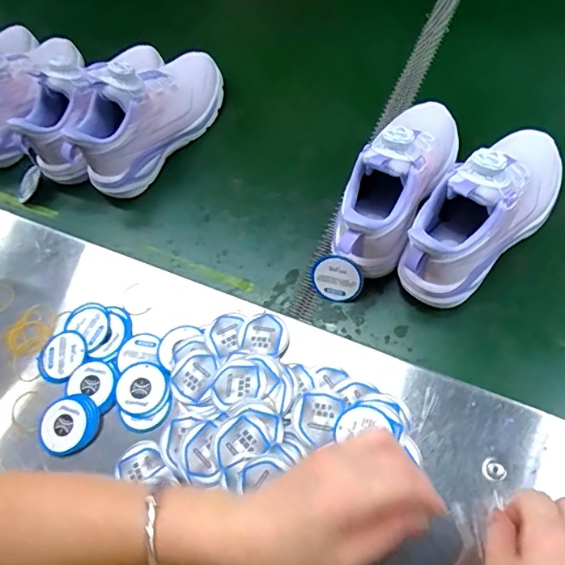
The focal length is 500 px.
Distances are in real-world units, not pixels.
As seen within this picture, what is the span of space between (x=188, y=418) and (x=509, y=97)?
48.1 cm

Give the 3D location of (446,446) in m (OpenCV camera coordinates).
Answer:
(0.129, 0.129, 0.394)

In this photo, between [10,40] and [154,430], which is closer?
[154,430]

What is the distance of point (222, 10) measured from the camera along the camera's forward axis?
0.837 metres

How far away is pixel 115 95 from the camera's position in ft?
1.732

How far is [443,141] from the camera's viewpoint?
0.495m

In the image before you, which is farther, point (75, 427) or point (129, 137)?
point (129, 137)

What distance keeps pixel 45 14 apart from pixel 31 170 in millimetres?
279

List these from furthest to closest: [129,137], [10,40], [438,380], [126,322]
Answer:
1. [10,40]
2. [129,137]
3. [126,322]
4. [438,380]

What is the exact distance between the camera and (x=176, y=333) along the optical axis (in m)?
0.475

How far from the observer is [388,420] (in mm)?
407

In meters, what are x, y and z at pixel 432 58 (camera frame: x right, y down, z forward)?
(0.180, -0.268, 0.600)

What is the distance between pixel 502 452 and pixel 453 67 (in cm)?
43.1

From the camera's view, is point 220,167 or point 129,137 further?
point 220,167

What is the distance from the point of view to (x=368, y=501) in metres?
0.284

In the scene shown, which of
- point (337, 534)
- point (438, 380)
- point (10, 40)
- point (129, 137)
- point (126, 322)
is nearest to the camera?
point (337, 534)

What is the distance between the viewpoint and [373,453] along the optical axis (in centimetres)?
31.2

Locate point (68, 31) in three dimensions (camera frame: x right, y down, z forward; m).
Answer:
(-0.333, -0.390, 0.781)

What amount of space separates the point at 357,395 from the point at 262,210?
0.237m

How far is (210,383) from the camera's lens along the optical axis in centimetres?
44.1

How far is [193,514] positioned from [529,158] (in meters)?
0.414

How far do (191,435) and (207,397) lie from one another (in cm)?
3.5

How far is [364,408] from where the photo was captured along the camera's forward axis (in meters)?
0.414
